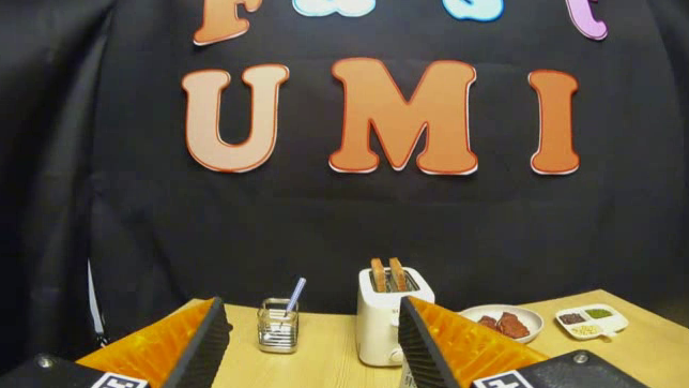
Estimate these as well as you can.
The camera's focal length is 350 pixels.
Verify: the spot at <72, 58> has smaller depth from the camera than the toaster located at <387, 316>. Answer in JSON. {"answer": false}
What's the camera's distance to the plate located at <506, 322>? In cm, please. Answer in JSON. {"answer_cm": 63.7}
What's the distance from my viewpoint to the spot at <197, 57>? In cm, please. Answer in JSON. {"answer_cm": 82.1}
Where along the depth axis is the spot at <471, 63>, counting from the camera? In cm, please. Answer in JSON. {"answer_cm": 76.5}
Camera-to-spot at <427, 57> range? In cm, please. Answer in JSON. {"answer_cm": 77.1}
